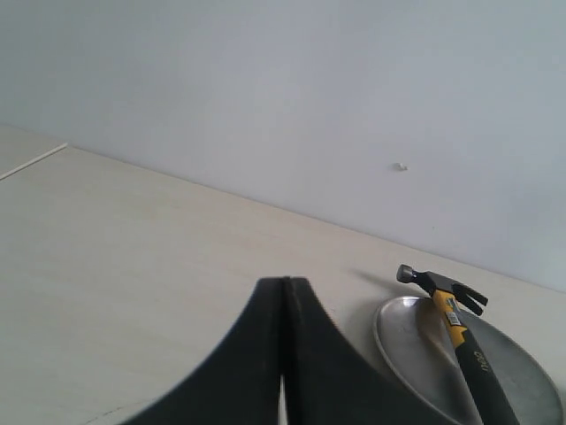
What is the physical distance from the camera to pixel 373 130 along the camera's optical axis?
623 mm

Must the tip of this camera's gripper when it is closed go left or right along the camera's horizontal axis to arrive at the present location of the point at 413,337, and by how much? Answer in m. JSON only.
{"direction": "right", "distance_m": 0.147}

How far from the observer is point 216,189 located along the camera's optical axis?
70.7 cm

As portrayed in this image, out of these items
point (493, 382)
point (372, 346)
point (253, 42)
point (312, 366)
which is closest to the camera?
point (312, 366)

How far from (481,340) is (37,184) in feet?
1.93

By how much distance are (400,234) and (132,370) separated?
0.47 meters

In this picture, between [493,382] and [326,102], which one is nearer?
[493,382]

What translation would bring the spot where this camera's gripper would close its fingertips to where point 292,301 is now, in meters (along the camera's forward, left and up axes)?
(-0.020, -0.001, 0.007)

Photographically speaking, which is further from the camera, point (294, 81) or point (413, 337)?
point (294, 81)

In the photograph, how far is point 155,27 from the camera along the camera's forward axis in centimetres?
59.5

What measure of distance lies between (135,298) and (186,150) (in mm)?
299

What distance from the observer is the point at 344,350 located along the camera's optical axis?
0.08 metres

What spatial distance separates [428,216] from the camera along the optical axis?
0.68 m

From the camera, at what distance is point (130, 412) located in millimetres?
324

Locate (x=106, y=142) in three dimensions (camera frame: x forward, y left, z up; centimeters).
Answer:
(69.0, 27.6, 8.0)

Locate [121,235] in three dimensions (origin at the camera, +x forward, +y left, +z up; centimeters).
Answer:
(52.5, 19.2, -5.1)

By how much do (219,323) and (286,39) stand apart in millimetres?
369

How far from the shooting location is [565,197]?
2.078 ft

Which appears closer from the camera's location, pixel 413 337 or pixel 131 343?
pixel 131 343

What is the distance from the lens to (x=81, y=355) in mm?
356

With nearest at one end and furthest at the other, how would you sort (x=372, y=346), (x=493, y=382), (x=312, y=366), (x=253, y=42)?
(x=312, y=366)
(x=493, y=382)
(x=372, y=346)
(x=253, y=42)

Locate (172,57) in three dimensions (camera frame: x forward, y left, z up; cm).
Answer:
(61.0, 15.1, 18.9)

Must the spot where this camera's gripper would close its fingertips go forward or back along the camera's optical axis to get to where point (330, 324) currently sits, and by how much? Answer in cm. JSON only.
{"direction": "back", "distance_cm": 2.9}

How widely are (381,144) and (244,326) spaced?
0.57 meters

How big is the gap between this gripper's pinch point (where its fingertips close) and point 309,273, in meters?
0.45

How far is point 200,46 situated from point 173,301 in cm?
34.6

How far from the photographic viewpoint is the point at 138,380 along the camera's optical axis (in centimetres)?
35.0
